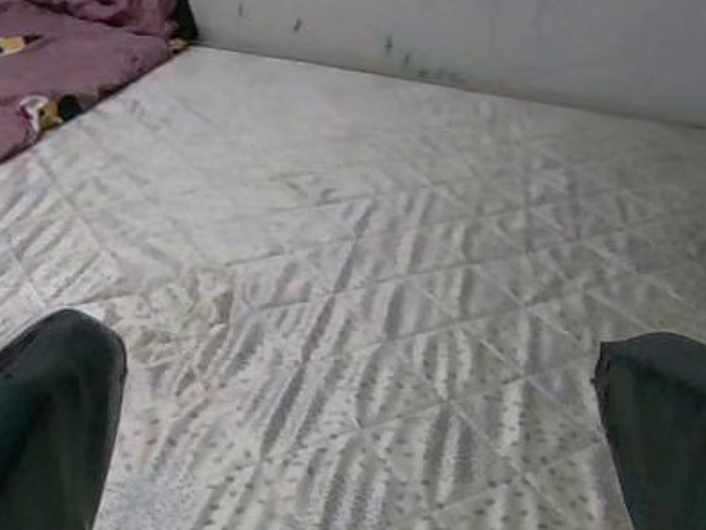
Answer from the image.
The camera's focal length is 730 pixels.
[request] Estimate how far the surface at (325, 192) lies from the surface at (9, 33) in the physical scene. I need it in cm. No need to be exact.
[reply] 75 centimeters
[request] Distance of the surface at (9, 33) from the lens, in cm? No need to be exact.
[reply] 133 centimeters
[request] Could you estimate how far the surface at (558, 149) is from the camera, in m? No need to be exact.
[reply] 1.21 meters
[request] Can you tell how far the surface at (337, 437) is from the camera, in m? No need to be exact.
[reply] 0.61 meters
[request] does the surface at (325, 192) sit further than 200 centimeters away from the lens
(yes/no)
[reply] no
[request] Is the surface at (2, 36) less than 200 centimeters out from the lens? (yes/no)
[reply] yes
